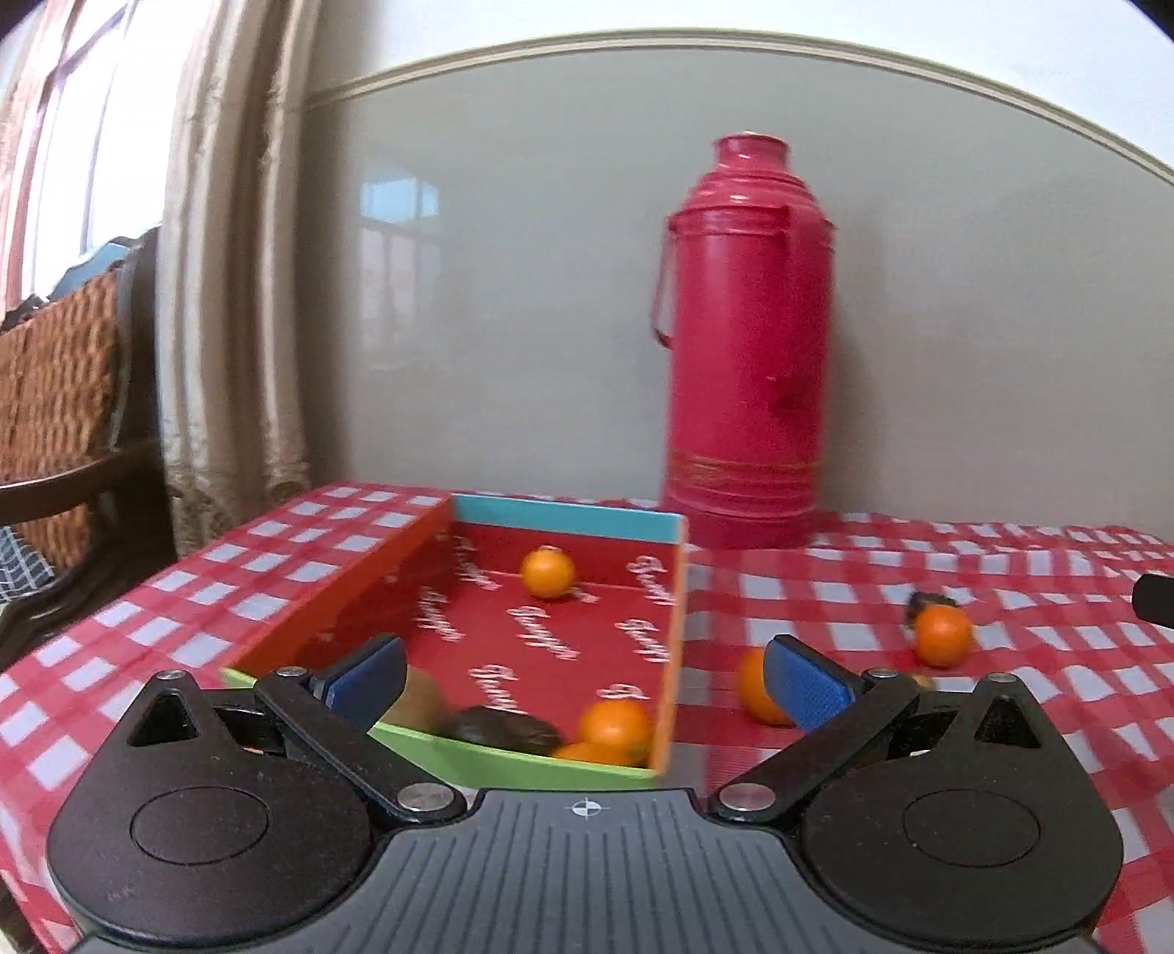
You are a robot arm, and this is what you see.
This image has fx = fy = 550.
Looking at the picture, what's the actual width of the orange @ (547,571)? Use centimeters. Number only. 3.5
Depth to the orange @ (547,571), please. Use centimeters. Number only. 35.1
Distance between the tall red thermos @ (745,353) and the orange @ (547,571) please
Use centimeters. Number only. 22.3
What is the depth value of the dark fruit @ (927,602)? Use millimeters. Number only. 303
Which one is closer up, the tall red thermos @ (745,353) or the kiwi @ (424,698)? kiwi
